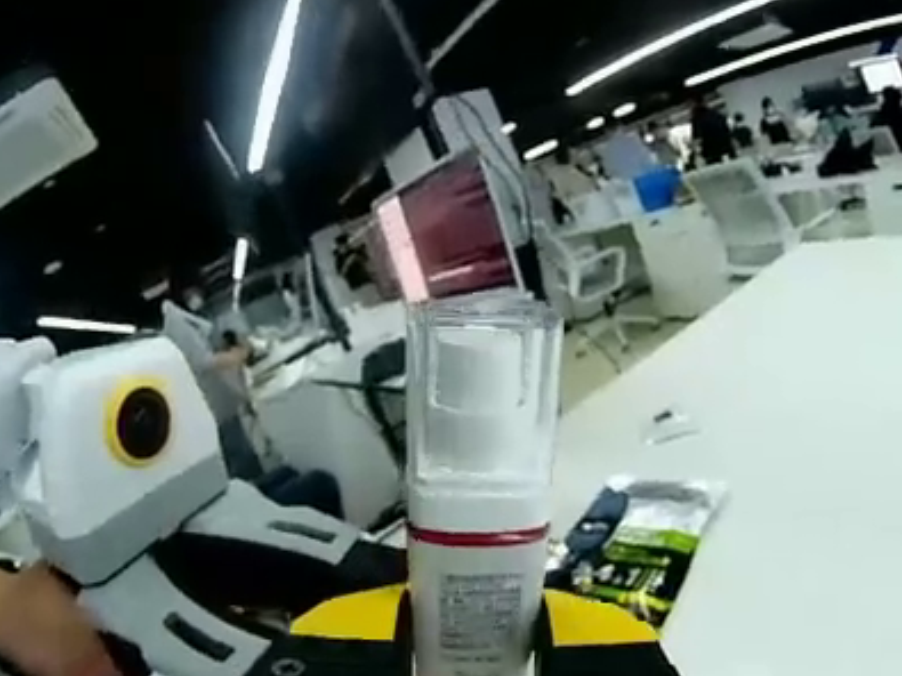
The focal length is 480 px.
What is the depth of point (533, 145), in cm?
482.9
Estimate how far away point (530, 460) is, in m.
0.089
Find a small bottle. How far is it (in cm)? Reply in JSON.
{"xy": [485, 352], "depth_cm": 8.4}
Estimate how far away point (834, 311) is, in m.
0.529
